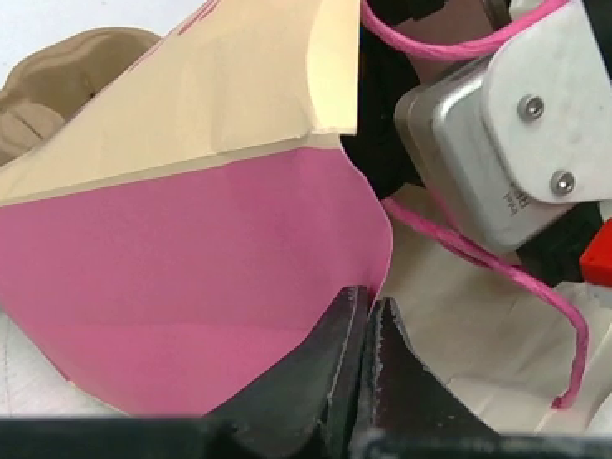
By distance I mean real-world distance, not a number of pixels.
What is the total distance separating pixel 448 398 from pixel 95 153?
0.140 m

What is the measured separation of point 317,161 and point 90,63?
0.344m

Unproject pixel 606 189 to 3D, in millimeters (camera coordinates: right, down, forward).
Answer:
(70, -9, 145)

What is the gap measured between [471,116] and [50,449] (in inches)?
4.72

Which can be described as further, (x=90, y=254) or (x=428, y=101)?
(x=90, y=254)

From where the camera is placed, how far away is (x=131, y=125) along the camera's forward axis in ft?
0.593

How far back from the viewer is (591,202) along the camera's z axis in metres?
0.154

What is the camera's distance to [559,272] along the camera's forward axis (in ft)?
0.524

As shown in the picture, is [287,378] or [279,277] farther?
[279,277]

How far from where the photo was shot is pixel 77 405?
0.351 metres

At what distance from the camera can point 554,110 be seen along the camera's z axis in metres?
0.138

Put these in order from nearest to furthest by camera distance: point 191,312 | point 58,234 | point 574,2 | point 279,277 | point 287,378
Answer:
1. point 287,378
2. point 574,2
3. point 279,277
4. point 191,312
5. point 58,234

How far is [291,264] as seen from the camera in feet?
0.504

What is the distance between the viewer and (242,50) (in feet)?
0.494

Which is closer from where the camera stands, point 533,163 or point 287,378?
point 287,378

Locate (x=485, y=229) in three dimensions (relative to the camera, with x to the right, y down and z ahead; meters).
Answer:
(0.042, 0.000, 0.148)

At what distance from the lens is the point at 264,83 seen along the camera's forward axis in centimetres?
14.2

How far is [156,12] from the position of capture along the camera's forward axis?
0.553 metres

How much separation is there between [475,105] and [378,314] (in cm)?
5.0

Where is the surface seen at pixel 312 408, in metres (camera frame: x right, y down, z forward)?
(0.001, 0.022, 0.082)

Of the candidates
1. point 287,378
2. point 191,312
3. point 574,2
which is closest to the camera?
point 287,378

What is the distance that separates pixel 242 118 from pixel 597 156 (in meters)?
0.081

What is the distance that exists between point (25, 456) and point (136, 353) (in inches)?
8.21
